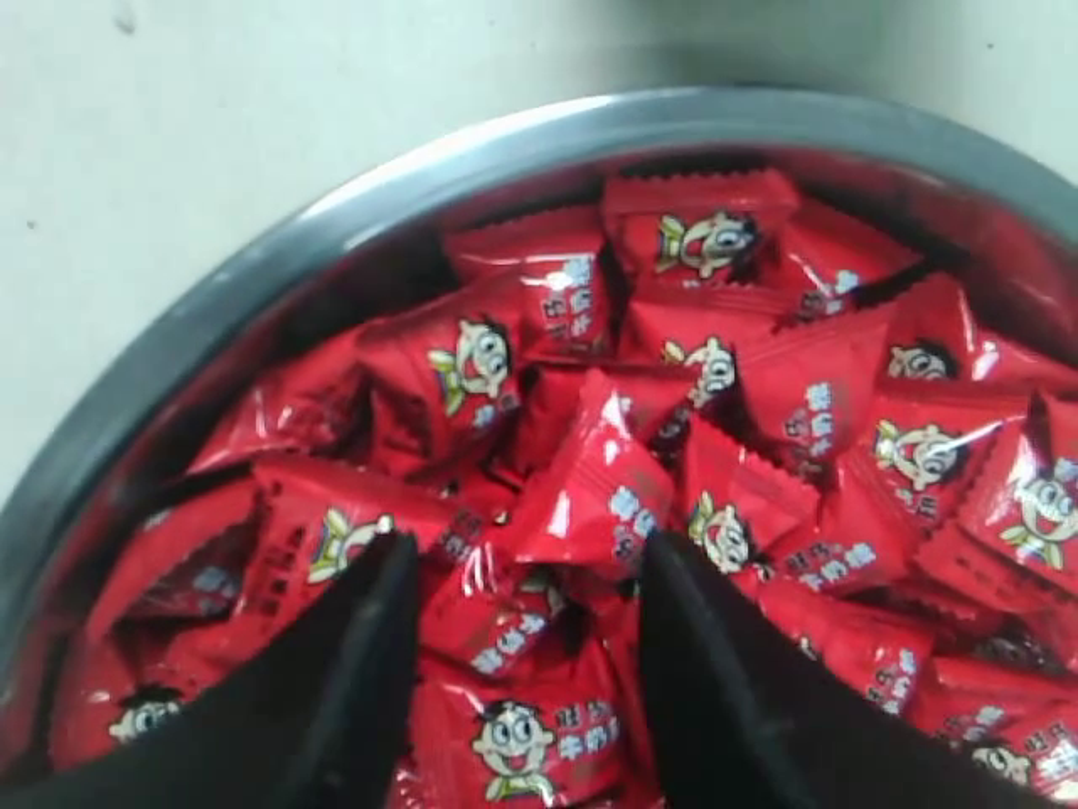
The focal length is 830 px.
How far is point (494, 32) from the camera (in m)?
0.143
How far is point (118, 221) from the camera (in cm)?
13.4
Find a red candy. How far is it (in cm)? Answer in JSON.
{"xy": [691, 228], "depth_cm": 12.9}
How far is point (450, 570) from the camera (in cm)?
14.0
